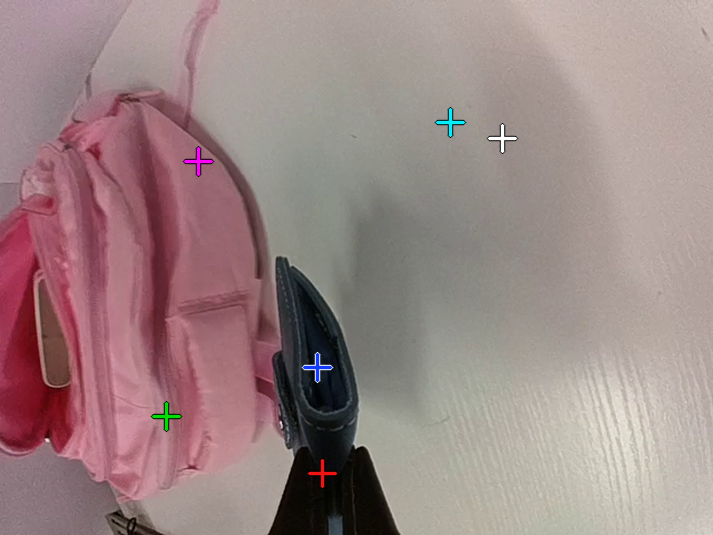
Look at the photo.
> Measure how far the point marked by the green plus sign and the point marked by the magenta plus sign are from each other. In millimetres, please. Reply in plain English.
~166 millimeters
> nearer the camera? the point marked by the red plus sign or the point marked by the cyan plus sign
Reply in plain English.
The point marked by the red plus sign is nearer.
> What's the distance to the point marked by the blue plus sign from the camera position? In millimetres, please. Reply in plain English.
The camera is 92 millimeters from the point marked by the blue plus sign.
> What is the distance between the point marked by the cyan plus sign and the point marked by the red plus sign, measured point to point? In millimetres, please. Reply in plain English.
Estimated: 162 millimeters.
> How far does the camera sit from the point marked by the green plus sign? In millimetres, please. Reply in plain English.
About 207 millimeters.
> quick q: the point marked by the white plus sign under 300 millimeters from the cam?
yep
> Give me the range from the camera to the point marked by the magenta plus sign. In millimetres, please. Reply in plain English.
238 millimeters, roughly.
